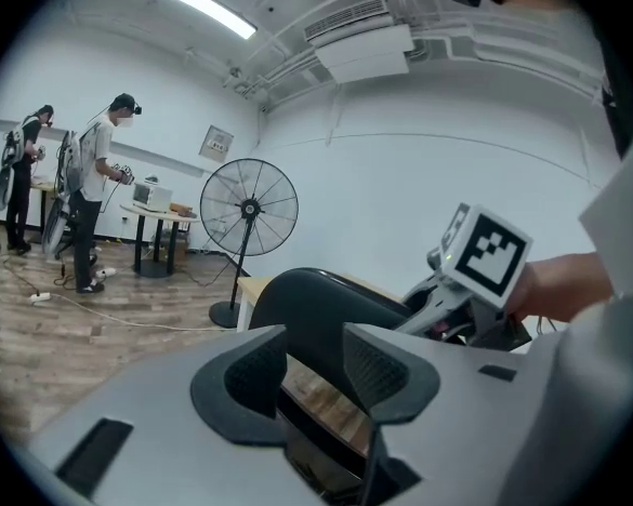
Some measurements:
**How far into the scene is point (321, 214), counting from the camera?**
Measured from the camera, point (321, 214) is 1.760 meters away.

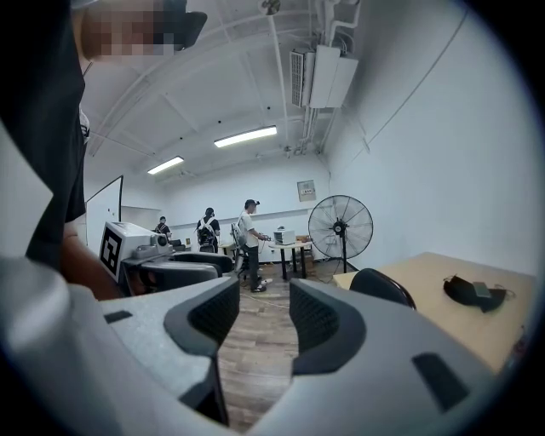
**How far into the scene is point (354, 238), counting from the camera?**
Measured from the camera, point (354, 238) is 1.348 meters away.

